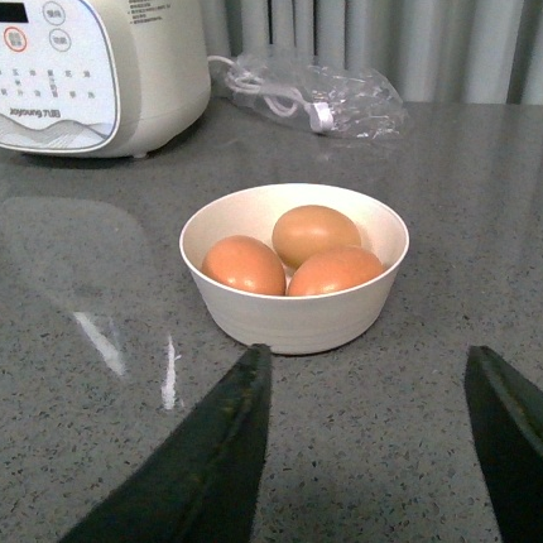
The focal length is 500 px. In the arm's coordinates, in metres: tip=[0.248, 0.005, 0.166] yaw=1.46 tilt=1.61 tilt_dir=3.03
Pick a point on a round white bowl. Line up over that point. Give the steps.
Round white bowl: at (294, 308)
Going straight down, the gripper lands: below the image
Error right in the image ≈ -0.020 m
Error up in the image ≈ 0.102 m
Image right, in the arm's axes = (cos(yaw), sin(yaw)) = (cos(1.46), sin(1.46)) = (0.111, 0.994)
Image up, in the arm's axes = (-sin(yaw), cos(yaw)) = (-0.994, 0.111)
Move = error right × image right + error up × image up = -0.020 × (0.111, 0.994) + 0.102 × (-0.994, 0.111) = (-0.104, -0.009) m
Goal = tip + move = (0.248, 0.005) + (-0.104, -0.009) = (0.144, -0.004) m
Distance to move = √((-0.104)² + (-0.009)²) = 0.104 m
Lined up before the move (within 0.02 m)? 0.104 ≥ 0.02, so no
